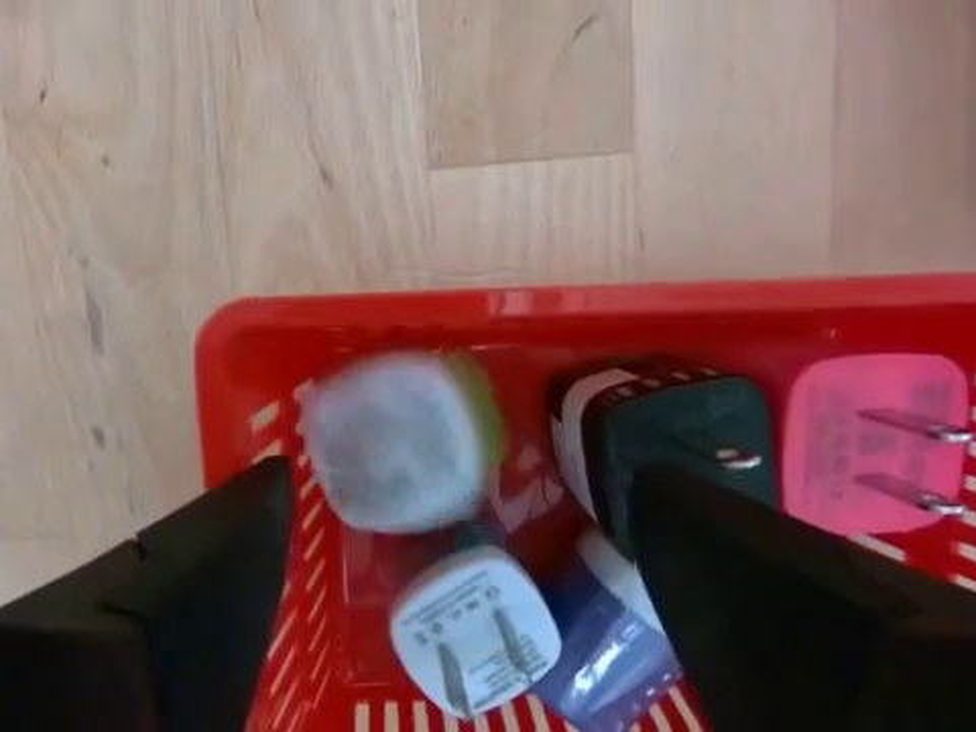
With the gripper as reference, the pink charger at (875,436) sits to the right.
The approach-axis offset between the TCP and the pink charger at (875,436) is 15 mm.
